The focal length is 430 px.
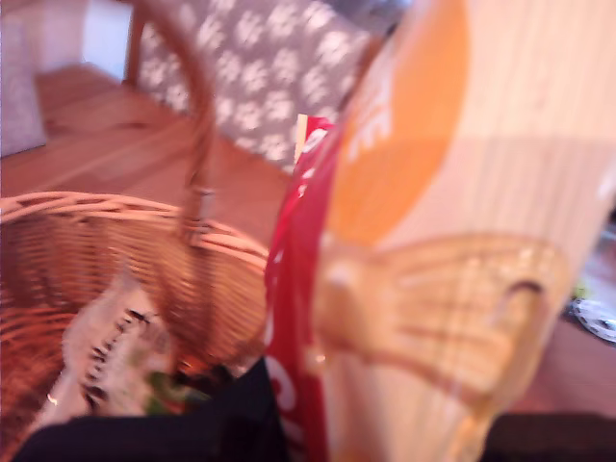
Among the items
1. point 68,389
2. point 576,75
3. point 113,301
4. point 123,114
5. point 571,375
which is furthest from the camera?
point 123,114

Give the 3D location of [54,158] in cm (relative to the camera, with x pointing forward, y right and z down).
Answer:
(43.1, -25.6, -7.7)

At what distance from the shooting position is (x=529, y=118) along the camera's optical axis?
55 mm

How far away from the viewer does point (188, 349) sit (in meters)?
0.282

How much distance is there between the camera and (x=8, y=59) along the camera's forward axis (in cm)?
36.5

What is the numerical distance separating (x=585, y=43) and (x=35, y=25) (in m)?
0.612

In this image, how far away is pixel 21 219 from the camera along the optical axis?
22.5cm

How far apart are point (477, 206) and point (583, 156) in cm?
1.5

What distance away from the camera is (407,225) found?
0.059 m

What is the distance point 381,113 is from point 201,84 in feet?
0.456

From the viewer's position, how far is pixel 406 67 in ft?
0.206

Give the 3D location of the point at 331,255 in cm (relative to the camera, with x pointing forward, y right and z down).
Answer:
(6.3, 0.2, 0.3)

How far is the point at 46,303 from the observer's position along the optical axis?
0.872ft

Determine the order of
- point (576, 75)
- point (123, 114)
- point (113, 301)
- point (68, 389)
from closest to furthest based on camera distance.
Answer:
point (576, 75)
point (68, 389)
point (113, 301)
point (123, 114)

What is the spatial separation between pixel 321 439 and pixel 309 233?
0.031 meters

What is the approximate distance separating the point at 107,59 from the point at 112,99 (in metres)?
0.095

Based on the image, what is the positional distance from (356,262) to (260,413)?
0.037 meters

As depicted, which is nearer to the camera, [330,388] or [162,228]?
[330,388]

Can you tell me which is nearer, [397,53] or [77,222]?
[397,53]

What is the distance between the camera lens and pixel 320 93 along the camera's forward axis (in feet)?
1.524

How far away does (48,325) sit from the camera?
0.274 metres

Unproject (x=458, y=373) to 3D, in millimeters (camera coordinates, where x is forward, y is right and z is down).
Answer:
(58, 19, 18)

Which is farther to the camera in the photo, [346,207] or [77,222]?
[77,222]
